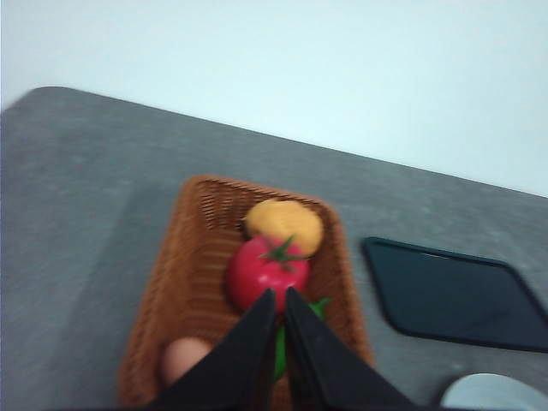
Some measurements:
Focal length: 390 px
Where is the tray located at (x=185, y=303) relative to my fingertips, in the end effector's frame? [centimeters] 9.3 centimeters left, 15.0 centimeters down, 21.6 centimeters forward
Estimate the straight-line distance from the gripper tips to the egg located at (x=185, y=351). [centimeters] 20.9 centimeters
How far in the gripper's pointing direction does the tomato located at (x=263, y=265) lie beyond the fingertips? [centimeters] 21.6 centimeters
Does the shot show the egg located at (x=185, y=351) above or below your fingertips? below
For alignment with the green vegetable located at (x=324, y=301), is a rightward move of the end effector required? yes
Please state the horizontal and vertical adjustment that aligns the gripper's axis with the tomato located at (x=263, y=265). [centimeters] 1.7 centimeters left, 10.8 centimeters down
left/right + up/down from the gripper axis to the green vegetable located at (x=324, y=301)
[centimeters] 4.4 centimeters right, 16.0 centimeters down
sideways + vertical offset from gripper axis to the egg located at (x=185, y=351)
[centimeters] 7.4 centimeters left, 13.9 centimeters down
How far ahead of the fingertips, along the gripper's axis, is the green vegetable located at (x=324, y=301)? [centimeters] 23.3 centimeters
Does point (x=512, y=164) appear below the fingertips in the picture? no
